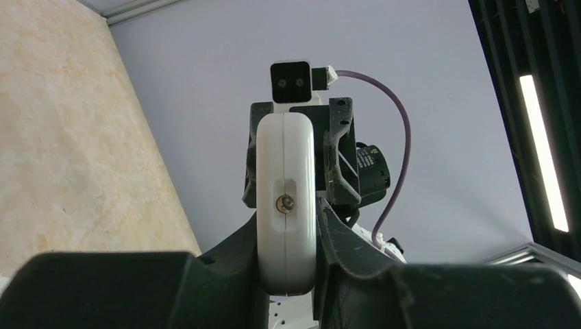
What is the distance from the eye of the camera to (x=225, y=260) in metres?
0.08

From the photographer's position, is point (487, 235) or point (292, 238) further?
point (487, 235)

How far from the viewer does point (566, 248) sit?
228.0 centimetres

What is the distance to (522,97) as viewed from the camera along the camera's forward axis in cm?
220.0

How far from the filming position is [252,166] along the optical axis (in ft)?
0.61

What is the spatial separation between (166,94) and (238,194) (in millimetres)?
336

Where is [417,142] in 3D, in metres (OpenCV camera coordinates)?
(0.356, -0.063, 0.861)

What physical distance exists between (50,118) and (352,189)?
17.95 inches

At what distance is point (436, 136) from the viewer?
862 mm

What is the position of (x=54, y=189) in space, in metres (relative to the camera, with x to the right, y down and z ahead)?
(-0.322, 0.033, 0.391)

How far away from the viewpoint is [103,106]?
22.69 inches

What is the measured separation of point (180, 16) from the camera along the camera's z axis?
0.78 m

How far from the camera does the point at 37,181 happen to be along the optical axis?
369mm

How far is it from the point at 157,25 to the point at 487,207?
1.09 meters

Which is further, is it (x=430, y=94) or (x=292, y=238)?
(x=430, y=94)

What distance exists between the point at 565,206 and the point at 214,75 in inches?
101.25

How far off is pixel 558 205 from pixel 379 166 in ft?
8.59

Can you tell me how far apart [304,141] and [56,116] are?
1.681 feet

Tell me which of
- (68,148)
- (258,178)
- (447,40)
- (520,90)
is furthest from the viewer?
(520,90)

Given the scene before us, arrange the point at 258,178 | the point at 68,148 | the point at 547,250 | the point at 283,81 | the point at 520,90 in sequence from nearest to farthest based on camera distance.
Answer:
the point at 258,178
the point at 283,81
the point at 68,148
the point at 547,250
the point at 520,90

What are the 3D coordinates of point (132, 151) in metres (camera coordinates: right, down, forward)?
(-0.347, -0.027, 0.628)

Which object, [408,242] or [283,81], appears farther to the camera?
[408,242]

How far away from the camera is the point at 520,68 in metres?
2.07
